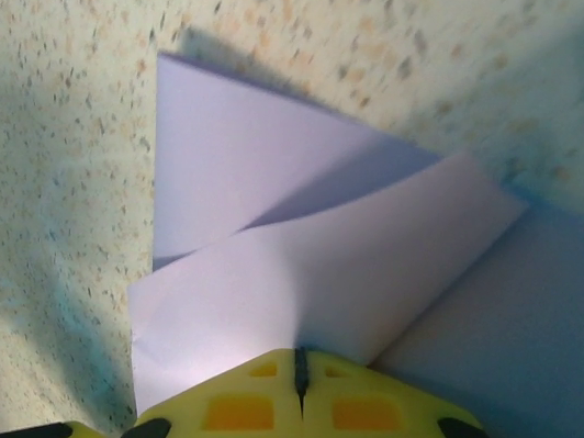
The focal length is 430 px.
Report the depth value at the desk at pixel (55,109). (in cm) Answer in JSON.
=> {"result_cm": 14.1}
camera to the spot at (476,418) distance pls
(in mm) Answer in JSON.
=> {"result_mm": 69}
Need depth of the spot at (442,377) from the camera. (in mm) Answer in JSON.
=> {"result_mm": 71}
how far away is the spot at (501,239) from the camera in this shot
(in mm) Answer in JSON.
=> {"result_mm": 60}
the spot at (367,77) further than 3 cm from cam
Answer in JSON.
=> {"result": true}
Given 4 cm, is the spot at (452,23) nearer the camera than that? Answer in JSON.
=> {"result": false}
